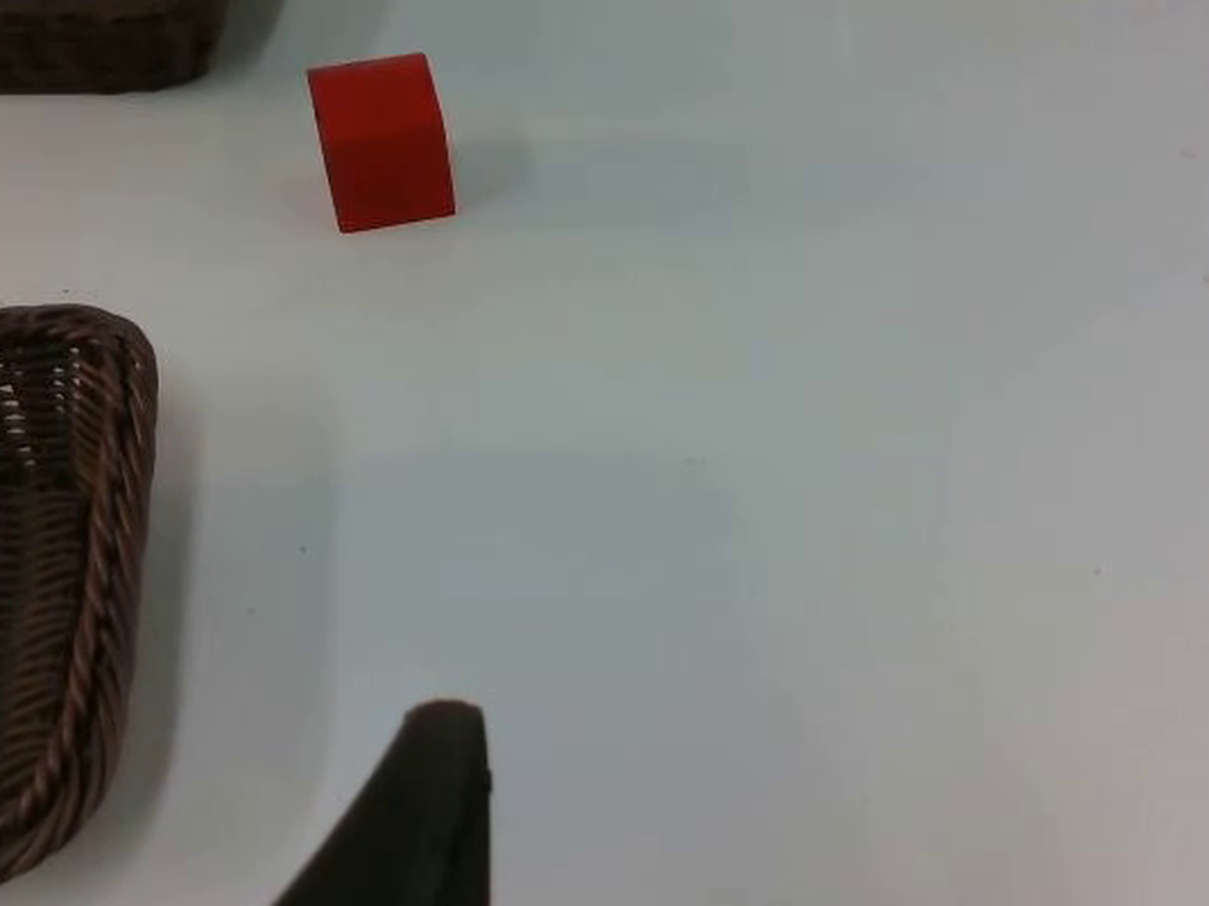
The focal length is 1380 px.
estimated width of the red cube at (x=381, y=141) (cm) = 5
